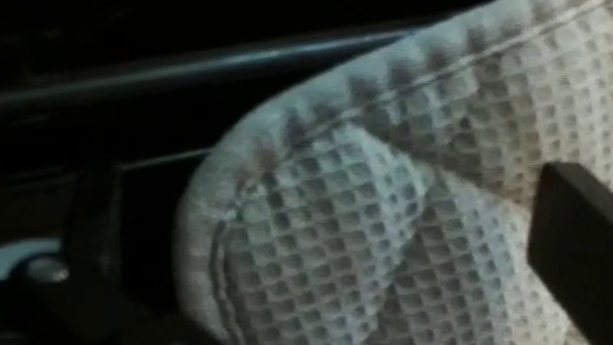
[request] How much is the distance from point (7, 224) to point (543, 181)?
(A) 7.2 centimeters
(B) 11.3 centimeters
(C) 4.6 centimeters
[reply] B
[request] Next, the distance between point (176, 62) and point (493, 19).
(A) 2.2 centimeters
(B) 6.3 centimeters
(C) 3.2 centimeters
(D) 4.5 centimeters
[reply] B
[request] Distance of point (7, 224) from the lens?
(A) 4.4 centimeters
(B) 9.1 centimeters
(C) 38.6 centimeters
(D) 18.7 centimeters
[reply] D
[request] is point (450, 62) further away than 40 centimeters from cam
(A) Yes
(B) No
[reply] B
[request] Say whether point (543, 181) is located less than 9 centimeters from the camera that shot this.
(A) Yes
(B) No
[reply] B
